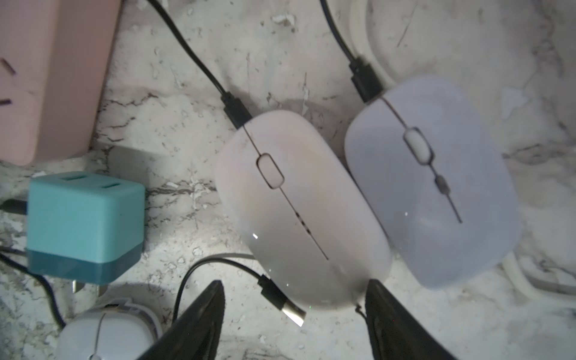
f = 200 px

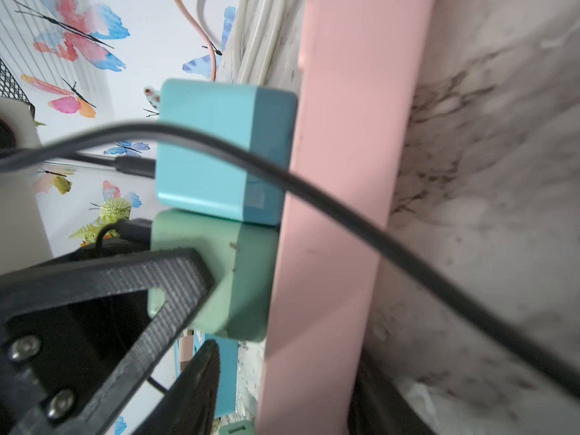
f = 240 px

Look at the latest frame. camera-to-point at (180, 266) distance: 6.7 centimeters.
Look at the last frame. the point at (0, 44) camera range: 32.2 centimeters.
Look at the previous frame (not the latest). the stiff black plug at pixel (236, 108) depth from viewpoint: 10.2 centimeters.
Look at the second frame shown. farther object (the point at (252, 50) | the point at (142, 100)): The point at (142, 100).
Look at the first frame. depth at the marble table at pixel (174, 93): 10.6 centimeters.
